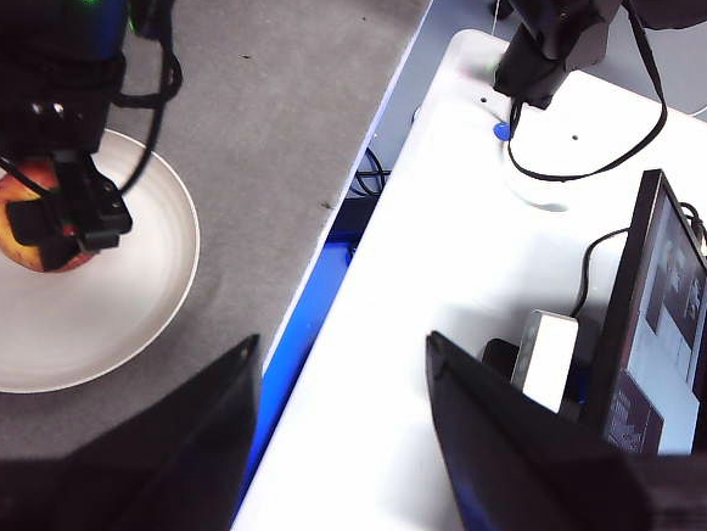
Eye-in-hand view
(1) Listing them right to left as the camera sees them, which should I name first, the monitor at 665,312 or the apple at 4,216?
Solution: the monitor
(2) If you stood opposite the camera facing the lens, which side is the monitor at 665,312 on, right or left?
Solution: left
(3) With sorted(objs, key=lambda o: -o.x), would the plate at 129,300 appear before or after a detection at the image's centre column?
Solution: after
(4) If the gripper moved a little to the left in this view, would it get closer to the apple at 4,216?
Solution: yes
